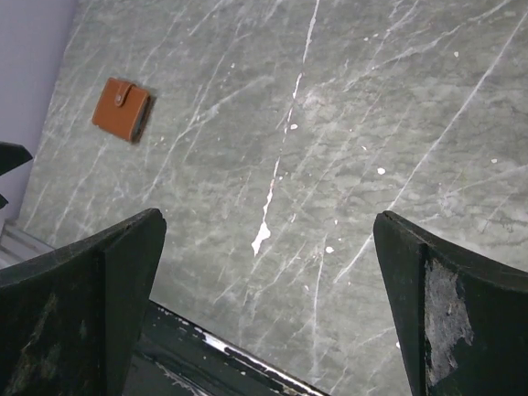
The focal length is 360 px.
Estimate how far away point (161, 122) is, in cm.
51.1
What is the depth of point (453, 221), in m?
0.318
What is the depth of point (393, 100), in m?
0.361
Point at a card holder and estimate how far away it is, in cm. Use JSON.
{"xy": [123, 107], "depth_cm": 52.9}
